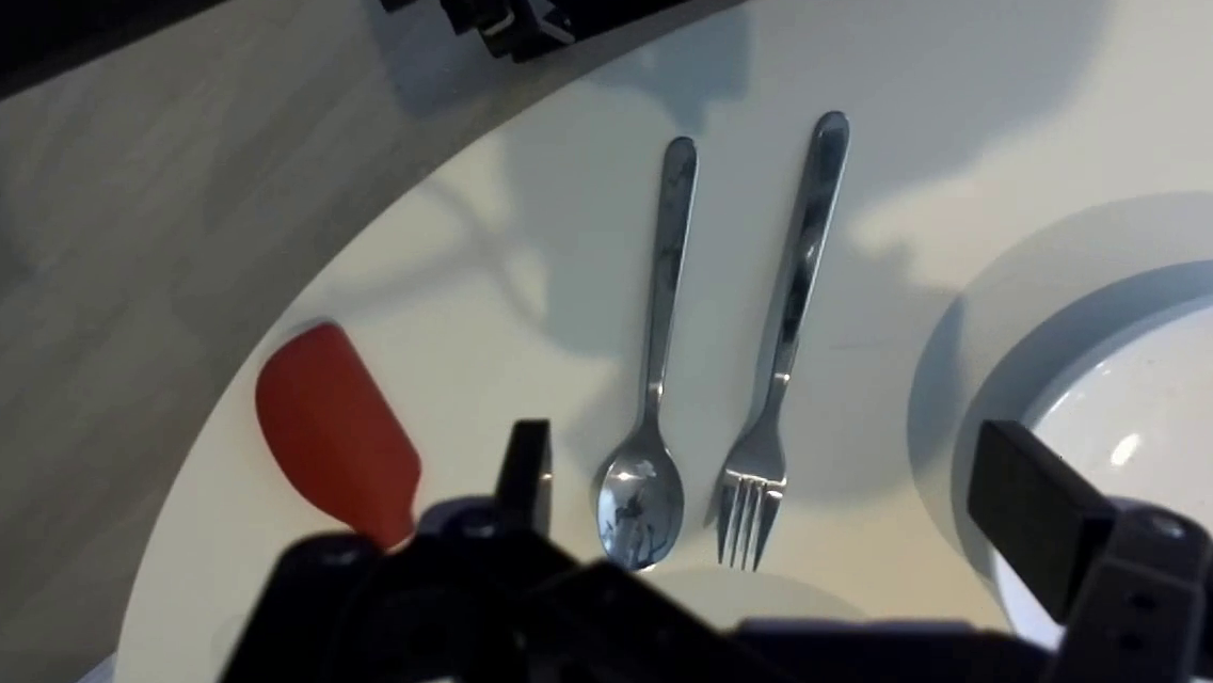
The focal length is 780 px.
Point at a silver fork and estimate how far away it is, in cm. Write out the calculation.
Pixel: (751, 483)
Edges: (729, 565), (848, 131)
Apparent span = √((848 - 729)² + (565 - 131)²) = 450 px
Actual span ≈ 19.7 cm
Distance = focal length · actual span / apparent span = 780 · 19.7 / 450 = 34.1 cm
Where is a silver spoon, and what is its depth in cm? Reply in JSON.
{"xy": [642, 483], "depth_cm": 35.6}
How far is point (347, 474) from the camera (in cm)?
36.9
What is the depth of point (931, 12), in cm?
28.2
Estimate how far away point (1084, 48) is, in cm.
27.7
